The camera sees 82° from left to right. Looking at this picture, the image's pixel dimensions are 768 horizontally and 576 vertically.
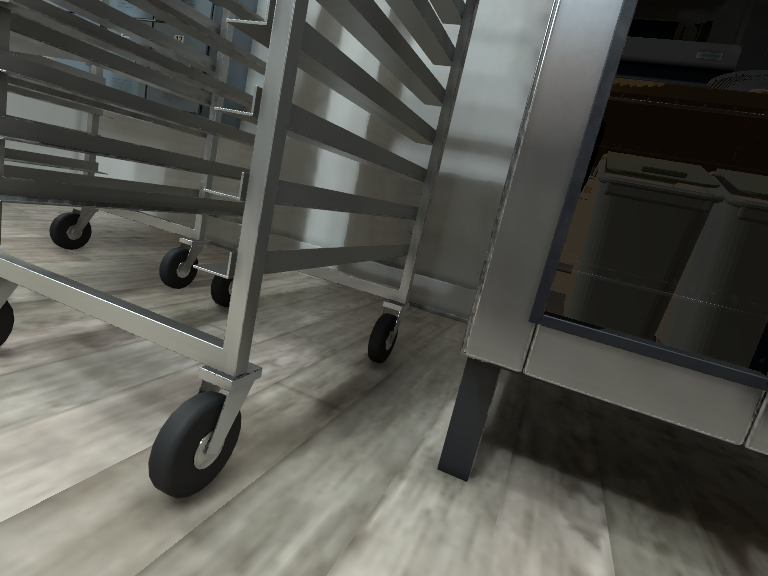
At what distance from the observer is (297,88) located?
6.143 ft

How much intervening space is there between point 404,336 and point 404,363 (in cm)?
22.9

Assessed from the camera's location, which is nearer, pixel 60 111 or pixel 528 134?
pixel 528 134

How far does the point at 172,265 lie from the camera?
4.150 ft

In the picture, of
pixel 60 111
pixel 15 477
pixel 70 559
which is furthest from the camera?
pixel 60 111

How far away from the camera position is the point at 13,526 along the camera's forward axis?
44.3cm

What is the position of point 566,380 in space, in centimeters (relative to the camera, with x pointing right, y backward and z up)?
(21.4, -51.8, -10.8)

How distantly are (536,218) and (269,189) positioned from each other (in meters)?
0.305

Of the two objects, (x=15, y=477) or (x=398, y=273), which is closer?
(x=15, y=477)

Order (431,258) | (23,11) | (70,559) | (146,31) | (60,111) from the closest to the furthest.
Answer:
(70,559) → (23,11) → (146,31) → (431,258) → (60,111)

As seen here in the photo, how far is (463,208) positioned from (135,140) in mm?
1721

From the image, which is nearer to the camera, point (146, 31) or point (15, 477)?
point (15, 477)

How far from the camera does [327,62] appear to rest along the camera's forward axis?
1.857 feet

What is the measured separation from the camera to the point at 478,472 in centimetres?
71.9

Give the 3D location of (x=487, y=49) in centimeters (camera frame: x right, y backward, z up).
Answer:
(36.8, -157.6, 84.9)

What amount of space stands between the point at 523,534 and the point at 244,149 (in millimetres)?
1890

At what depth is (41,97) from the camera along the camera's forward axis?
50.58 inches

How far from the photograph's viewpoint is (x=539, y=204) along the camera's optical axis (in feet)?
1.669

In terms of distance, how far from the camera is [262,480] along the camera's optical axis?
0.588 meters

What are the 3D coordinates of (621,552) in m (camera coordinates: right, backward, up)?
(0.324, -0.605, -0.361)

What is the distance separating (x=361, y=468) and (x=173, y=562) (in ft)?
0.921

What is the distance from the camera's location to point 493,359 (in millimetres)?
548

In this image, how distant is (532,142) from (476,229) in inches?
45.99
